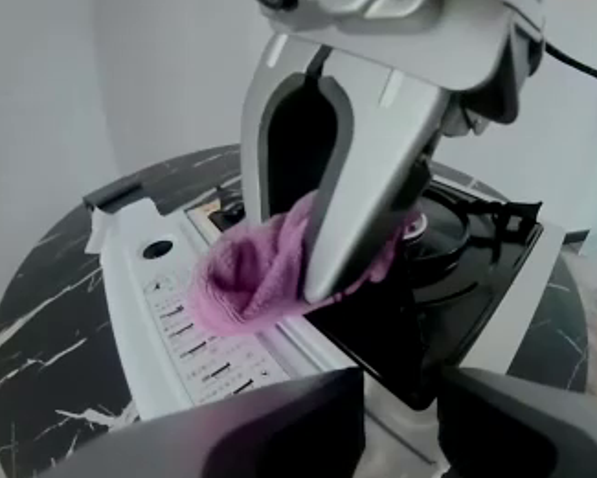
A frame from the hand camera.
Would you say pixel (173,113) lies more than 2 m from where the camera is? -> No
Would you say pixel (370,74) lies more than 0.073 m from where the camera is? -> Yes
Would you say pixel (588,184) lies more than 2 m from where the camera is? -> No
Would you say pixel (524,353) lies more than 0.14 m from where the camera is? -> Yes
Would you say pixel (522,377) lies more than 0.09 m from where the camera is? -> Yes
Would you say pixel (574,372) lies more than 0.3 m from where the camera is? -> No
